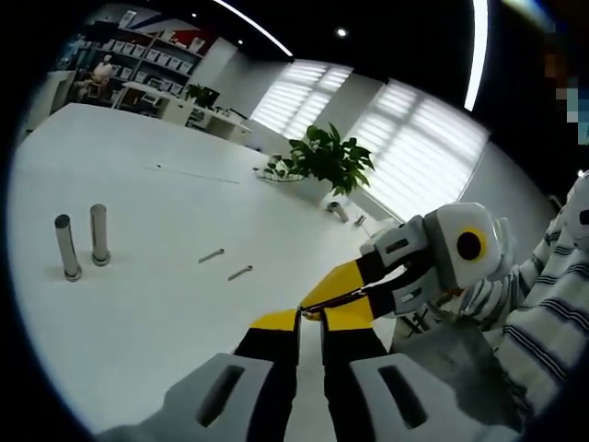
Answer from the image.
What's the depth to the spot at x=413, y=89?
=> Roughly 200.8 cm from the viewpoint.
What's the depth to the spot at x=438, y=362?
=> Roughly 19.6 cm from the viewpoint.
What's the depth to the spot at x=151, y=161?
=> Roughly 33.6 cm from the viewpoint.
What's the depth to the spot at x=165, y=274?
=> Roughly 17.6 cm from the viewpoint.
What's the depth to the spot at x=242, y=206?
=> Roughly 44.5 cm from the viewpoint.
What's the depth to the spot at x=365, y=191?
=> Roughly 239.9 cm from the viewpoint.
